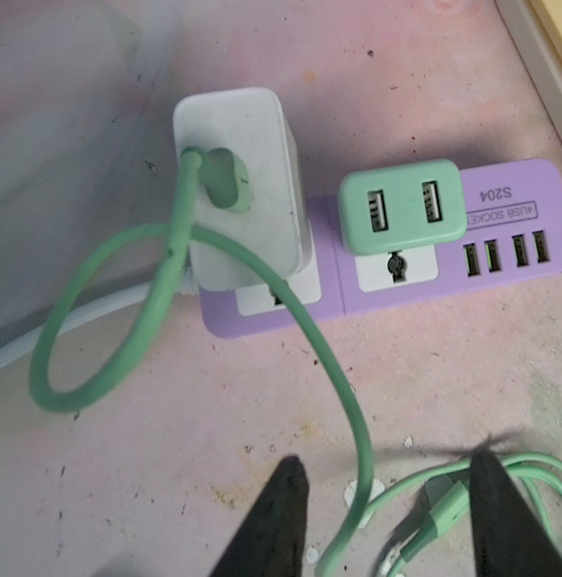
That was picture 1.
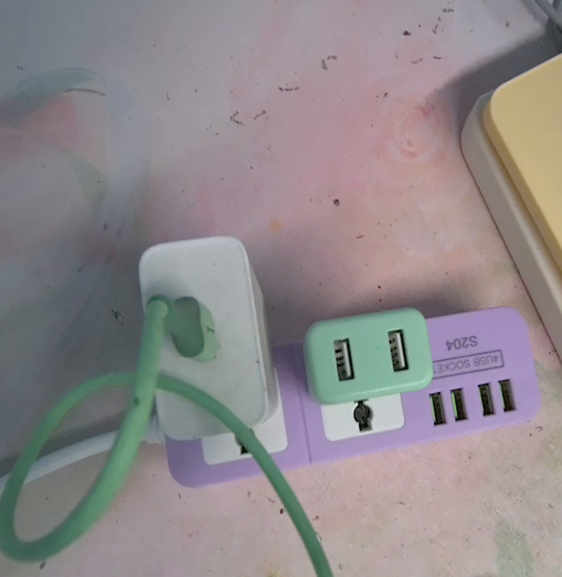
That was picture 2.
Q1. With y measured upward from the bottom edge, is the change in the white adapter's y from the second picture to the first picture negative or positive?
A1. positive

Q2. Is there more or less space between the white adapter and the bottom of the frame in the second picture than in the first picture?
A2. less

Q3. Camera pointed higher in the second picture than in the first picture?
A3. yes

